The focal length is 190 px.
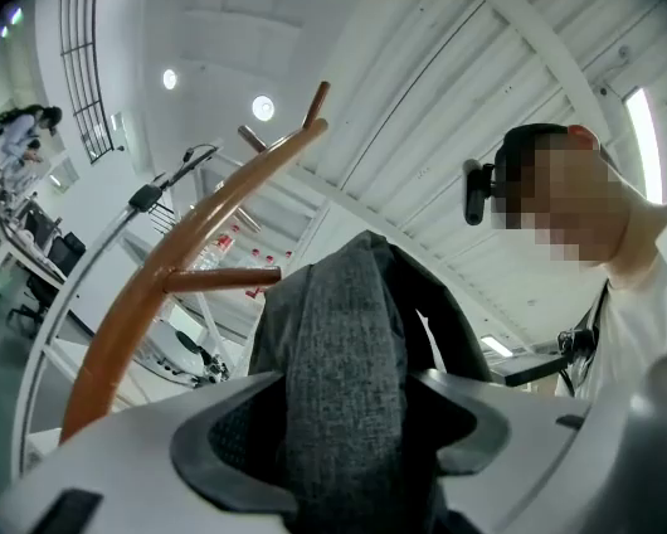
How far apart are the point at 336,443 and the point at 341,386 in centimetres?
2.6

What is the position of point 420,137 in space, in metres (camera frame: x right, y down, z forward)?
(0.625, -0.970, 1.192)

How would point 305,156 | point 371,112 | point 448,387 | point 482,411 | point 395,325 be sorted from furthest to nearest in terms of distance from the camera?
1. point 305,156
2. point 371,112
3. point 395,325
4. point 448,387
5. point 482,411

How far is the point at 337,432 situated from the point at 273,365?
0.055m

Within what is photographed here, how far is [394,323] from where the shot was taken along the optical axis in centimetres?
10.0

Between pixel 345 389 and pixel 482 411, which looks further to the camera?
pixel 345 389

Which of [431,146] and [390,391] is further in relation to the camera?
[431,146]

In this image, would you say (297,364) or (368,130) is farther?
(368,130)

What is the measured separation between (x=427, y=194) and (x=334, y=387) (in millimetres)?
1810

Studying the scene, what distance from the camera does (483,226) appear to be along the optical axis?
1.490m

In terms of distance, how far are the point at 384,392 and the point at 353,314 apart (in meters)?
0.042

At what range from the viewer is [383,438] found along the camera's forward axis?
0.200 feet

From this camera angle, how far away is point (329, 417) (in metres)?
0.069

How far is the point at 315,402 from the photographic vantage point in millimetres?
75

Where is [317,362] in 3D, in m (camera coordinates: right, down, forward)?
(-0.008, 0.047, 0.087)

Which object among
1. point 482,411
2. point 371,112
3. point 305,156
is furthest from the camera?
point 305,156

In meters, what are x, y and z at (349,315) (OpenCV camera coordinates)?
(0.008, 0.026, 0.098)

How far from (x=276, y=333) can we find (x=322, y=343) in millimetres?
36

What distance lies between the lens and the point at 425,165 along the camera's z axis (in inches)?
52.74

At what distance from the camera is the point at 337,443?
0.062 metres

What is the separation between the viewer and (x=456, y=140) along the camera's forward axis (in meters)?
1.090

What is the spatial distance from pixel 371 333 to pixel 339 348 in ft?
0.060

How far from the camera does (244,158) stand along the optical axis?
184.1cm
